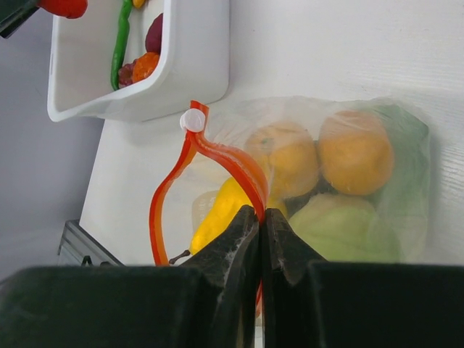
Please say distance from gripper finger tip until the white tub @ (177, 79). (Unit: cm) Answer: 30.4
